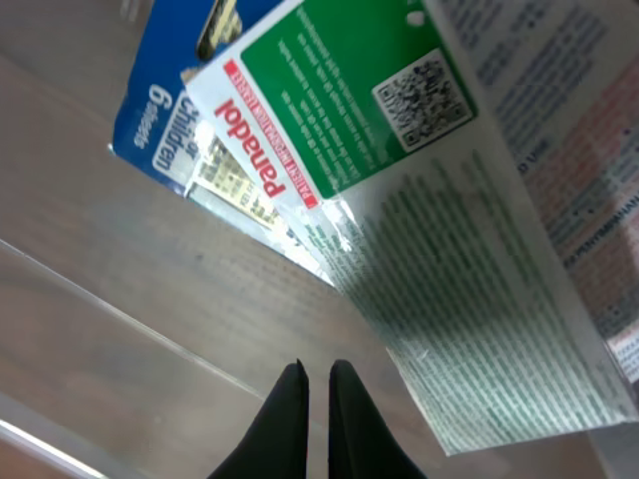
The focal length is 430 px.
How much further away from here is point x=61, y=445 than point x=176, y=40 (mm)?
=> Approximately 141 mm.
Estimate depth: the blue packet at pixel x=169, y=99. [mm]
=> The blue packet at pixel x=169, y=99 sits about 108 mm away.
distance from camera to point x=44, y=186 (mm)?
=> Maybe 169 mm.
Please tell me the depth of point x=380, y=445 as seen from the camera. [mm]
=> Depth: 61 mm.
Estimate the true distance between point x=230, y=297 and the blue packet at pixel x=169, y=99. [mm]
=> It comes to 91 mm.
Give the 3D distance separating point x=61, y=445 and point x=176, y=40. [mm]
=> ~245 mm
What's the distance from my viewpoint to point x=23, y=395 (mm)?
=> The camera is 230 mm from point x=23, y=395.
